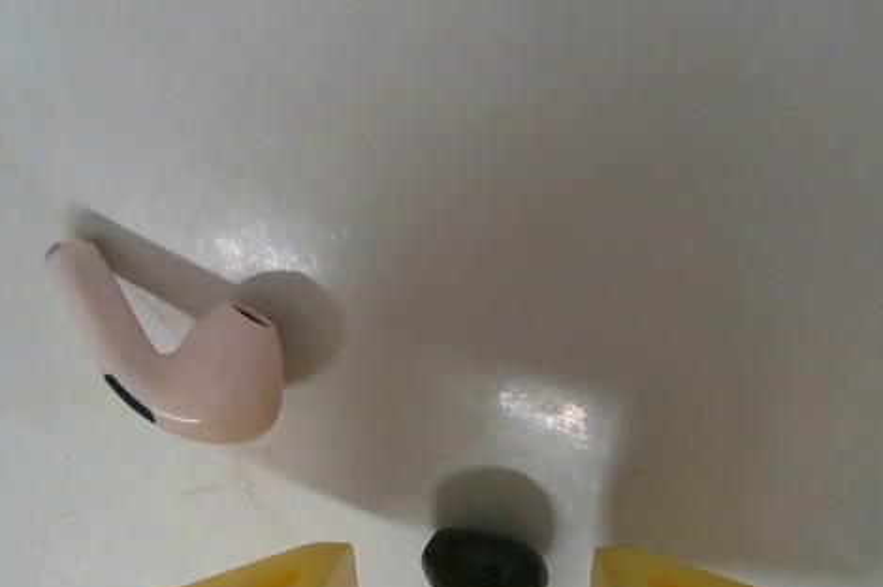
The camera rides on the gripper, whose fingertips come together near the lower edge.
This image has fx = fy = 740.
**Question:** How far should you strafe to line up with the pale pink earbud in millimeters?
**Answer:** About 29 mm to the left.

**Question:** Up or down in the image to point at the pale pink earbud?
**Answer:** Looks like up.

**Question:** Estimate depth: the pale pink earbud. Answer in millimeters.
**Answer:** About 82 mm from the camera.

